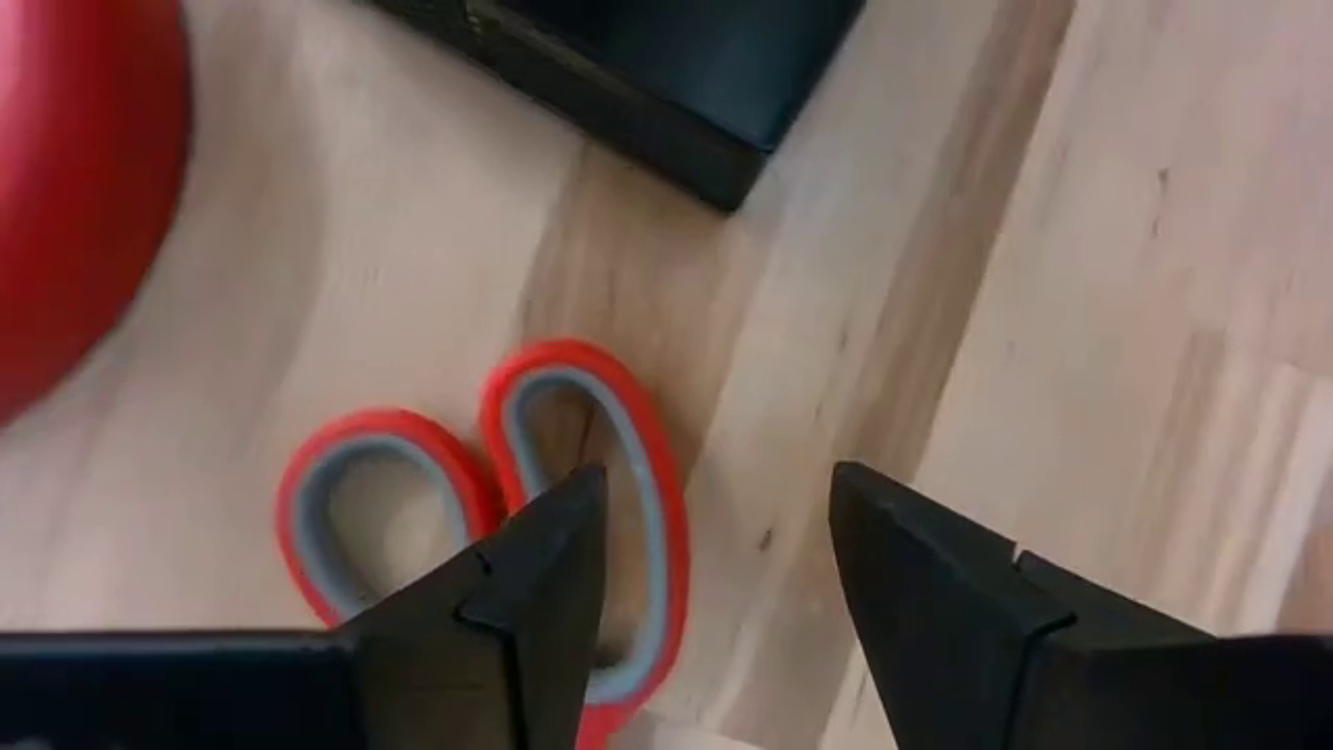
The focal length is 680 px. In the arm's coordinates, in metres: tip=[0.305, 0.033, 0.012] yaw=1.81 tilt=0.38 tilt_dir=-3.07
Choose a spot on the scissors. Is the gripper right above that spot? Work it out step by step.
Scissors: pixel (548, 365)
Going straight down, the gripper lands at: (714, 479)
Offset right in the picture ≈ -0.032 m
Offset up in the picture ≈ 0.022 m
Picture right, in the arm's axes = (cos(yaw), sin(yaw)) = (cos(1.81), sin(1.81)) = (-0.237, 0.972)
Picture up, in the arm's axes = (-sin(yaw), cos(yaw)) = (-0.972, -0.237)
Move = offset right × picture right + offset up × picture up = -0.032 × (-0.237, 0.972) + 0.022 × (-0.972, -0.237) = (-0.014, -0.036) m
New position = tip + move = (0.305, 0.033) + (-0.014, -0.036) = (0.291, -0.003) m
Length of the move = √((-0.014)² + (-0.036)²) = 0.039 m
Lined up (within 0.02 m)? 0.039 ≥ 0.02, so no
